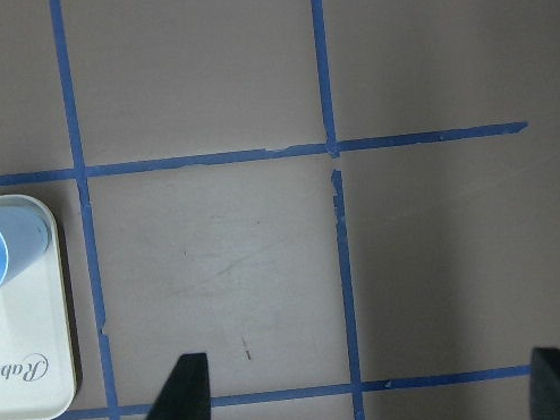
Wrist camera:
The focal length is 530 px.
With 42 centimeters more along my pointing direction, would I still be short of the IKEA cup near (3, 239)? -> No.
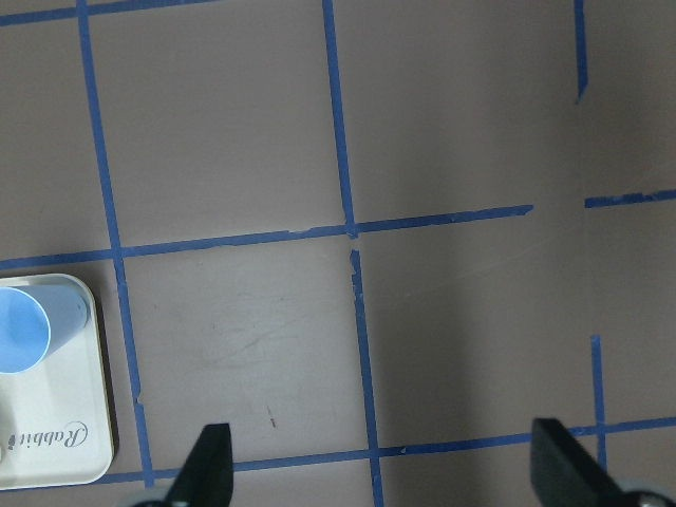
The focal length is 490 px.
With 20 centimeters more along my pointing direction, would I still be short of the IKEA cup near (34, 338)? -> Yes.
